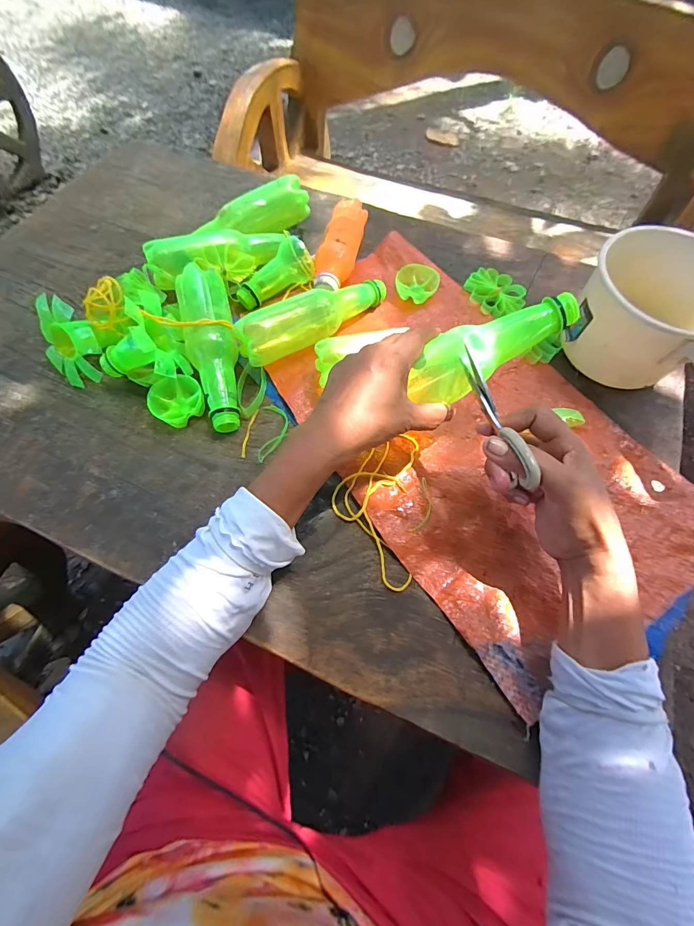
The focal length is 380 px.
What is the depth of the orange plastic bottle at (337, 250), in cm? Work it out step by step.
Endpoints: (352, 199), (326, 288)
Real size ~ 12.2 cm
Apparent size = sqrt((352 - 326)**2 + (288 - 199)**2) = 93 px
Depth = focal length * real size / apparent size = 380 * 12.2 / 93 = 49.8 cm
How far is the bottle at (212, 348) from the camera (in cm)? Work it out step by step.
Endpoints: (193, 262), (228, 434)
Real size ~ 19.7 cm
Apparent size = sqrt((228 - 193)**2 + (434 - 262)**2) = 176 px
Depth = focal length * real size / apparent size = 380 * 19.7 / 176 = 42.5 cm
